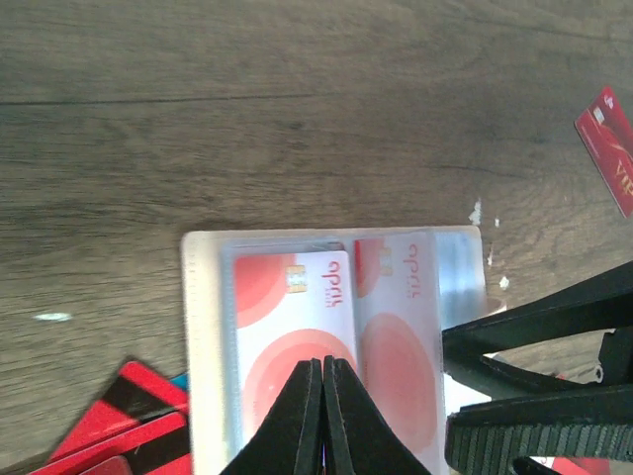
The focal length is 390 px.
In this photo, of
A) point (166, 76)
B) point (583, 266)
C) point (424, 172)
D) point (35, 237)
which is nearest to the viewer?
point (35, 237)

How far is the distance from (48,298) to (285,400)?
113 mm

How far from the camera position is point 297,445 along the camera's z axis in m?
0.057

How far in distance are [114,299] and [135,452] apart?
0.057 m

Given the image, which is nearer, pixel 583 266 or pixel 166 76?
pixel 166 76

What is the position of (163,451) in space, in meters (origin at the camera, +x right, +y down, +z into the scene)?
(-0.060, 0.080, 0.145)

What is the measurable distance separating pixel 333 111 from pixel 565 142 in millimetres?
175

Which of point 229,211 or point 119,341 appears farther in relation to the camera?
point 229,211

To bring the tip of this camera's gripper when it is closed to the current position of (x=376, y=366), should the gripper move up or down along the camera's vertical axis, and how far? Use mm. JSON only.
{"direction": "down", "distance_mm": 19}

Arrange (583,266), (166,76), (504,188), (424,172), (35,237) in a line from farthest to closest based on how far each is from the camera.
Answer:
(583,266) → (504,188) → (424,172) → (166,76) → (35,237)

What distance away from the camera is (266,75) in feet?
0.575

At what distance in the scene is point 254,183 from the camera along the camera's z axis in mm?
170

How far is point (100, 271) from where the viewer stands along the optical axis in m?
0.144

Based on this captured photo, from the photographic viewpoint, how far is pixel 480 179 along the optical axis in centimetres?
22.6

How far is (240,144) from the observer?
0.553 feet

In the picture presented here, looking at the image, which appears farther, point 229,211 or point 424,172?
point 424,172

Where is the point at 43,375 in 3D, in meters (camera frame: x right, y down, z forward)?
(-0.098, 0.047, 0.135)

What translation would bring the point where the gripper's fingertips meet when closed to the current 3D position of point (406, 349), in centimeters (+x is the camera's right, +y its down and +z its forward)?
(3.1, 0.6, 5.0)

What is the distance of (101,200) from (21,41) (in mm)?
62

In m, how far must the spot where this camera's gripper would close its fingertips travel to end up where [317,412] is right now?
0.028

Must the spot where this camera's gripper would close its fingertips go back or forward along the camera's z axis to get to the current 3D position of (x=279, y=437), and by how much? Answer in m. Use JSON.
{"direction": "back", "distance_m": 0.036}

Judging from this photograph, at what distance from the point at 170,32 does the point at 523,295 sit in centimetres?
23.5

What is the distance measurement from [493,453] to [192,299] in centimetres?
11.4

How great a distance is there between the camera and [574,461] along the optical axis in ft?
0.794

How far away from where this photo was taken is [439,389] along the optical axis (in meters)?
0.131

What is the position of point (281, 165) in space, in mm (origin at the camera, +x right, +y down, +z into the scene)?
(-18, -34, 176)

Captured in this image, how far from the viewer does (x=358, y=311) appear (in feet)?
0.587
